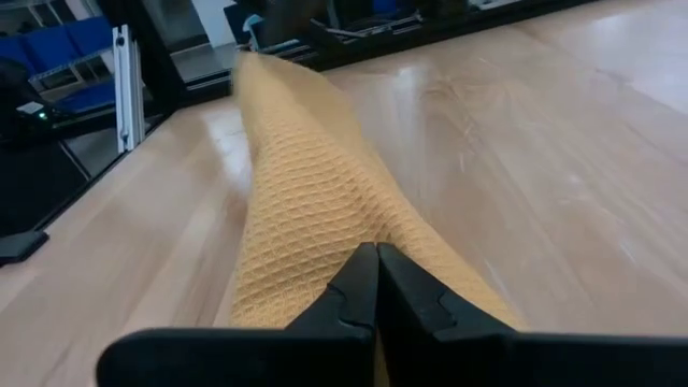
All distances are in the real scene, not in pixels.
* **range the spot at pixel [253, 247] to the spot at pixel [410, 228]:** 5 centimeters
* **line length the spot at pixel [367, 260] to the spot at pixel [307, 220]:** 3 centimeters
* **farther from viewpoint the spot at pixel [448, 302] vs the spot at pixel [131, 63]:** the spot at pixel [131, 63]
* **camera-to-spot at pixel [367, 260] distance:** 9 centimeters
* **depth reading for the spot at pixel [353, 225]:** 12 centimeters
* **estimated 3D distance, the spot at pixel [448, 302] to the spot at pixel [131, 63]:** 53 centimeters
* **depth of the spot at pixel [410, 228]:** 11 centimeters
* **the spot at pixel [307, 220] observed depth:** 12 centimeters
